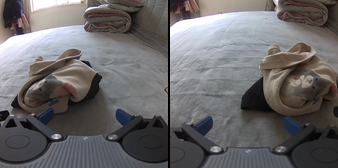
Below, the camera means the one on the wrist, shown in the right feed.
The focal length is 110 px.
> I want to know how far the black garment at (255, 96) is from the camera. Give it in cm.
25.5 centimeters
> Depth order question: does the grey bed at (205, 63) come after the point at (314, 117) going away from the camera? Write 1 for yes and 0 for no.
1
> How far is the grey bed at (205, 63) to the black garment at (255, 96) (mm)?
247 millimeters
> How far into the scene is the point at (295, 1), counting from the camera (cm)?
72.7 centimeters
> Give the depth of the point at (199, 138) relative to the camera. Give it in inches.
2.4 inches
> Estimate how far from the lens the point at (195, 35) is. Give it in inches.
25.5 inches
